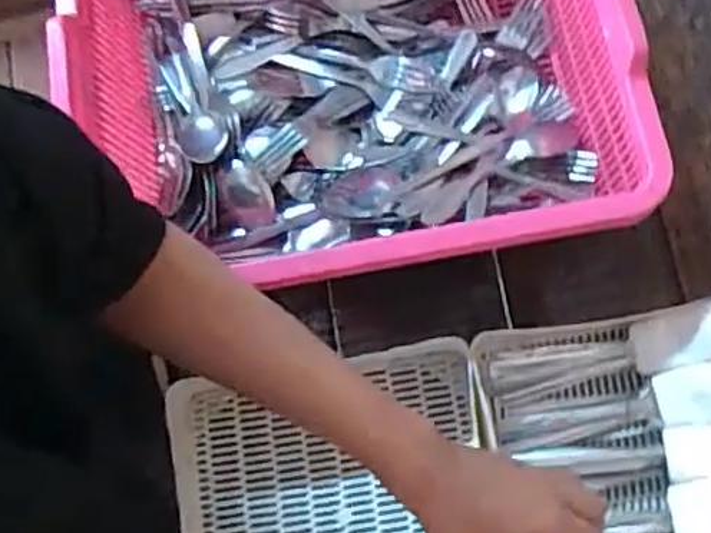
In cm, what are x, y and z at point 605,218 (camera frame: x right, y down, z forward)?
(16.0, -3.1, 51.5)

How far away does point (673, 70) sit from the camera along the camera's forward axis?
2.241ft

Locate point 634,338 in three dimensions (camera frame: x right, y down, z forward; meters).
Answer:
(0.200, 0.052, 0.577)

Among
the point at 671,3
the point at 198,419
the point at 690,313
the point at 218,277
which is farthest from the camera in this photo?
the point at 671,3

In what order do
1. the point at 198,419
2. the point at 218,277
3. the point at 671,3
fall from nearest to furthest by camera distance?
1. the point at 218,277
2. the point at 198,419
3. the point at 671,3

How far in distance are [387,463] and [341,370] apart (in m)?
0.057

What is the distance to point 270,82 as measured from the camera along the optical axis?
2.152 ft

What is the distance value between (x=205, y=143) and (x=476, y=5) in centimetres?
24.7

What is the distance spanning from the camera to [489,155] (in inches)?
24.13

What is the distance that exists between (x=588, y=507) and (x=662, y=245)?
24.7cm

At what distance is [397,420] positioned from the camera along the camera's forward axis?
44.6 cm

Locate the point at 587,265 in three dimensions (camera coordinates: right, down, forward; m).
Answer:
(0.185, -0.001, 0.646)

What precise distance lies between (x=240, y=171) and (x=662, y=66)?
36.8cm

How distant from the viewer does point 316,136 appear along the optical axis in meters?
0.634

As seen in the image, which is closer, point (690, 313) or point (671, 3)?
point (690, 313)

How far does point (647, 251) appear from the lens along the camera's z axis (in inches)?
24.97

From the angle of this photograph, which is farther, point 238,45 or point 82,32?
point 238,45

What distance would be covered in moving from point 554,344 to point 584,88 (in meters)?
0.205

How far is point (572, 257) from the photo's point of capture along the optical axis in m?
0.646

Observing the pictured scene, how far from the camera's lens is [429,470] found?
0.448m

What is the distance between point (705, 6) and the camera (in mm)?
670

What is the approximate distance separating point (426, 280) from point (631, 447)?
0.195 m
